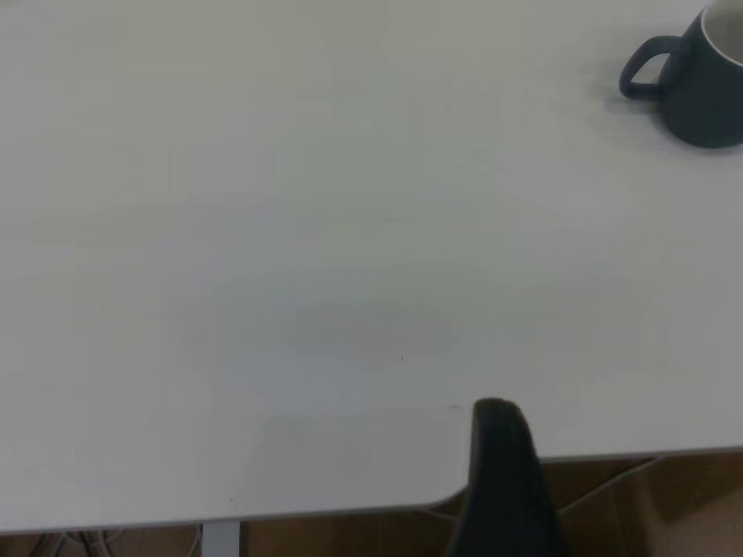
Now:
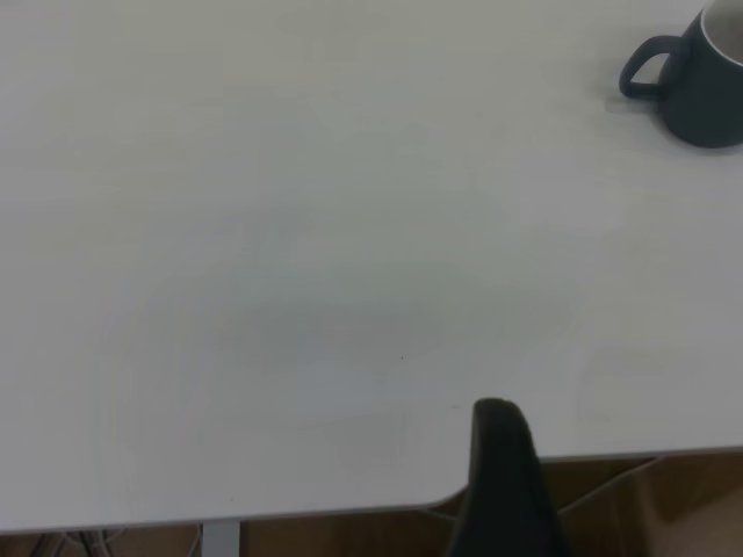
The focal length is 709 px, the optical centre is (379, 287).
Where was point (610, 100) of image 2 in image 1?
[609, 100]
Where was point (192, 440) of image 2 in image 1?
[192, 440]
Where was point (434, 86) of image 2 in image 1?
[435, 86]
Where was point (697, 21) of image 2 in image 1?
[697, 22]
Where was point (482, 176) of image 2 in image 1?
[482, 176]
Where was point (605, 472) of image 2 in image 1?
[604, 473]
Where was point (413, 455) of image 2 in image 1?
[414, 455]
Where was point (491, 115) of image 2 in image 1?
[491, 115]
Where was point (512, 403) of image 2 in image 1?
[512, 403]
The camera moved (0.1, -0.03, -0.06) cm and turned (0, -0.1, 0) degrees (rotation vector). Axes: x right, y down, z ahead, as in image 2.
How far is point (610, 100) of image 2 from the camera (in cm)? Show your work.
In image 1: (609, 100)
Lens distortion: small
Without the rotation = (609, 100) rotated by (0, 0.1, 0) degrees = (610, 100)
Disparity in x = 610 - 610 = 0 px, too small to triangulate
Depth ≈ 59.0 cm
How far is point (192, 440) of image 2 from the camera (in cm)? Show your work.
In image 1: (192, 440)
Lens distortion: small
Without the rotation = (192, 440) rotated by (0, 0.1, 0) degrees = (193, 440)
Disparity in x = 193 - 192 = 1 px, too small to triangulate
Depth ≈ 46.5 cm
